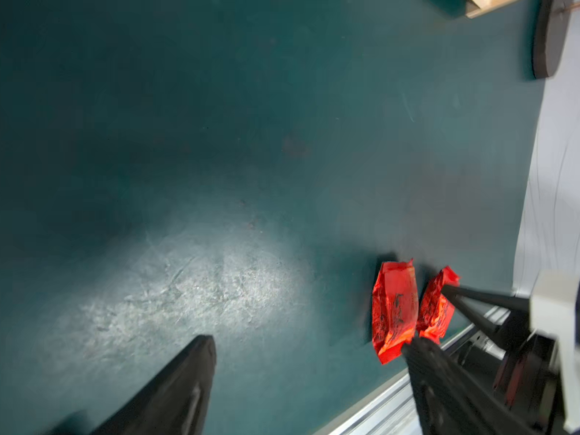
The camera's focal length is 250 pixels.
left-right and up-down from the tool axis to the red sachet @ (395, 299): Right by 3 inches / down by 4 inches.
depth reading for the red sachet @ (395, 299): 10 inches.
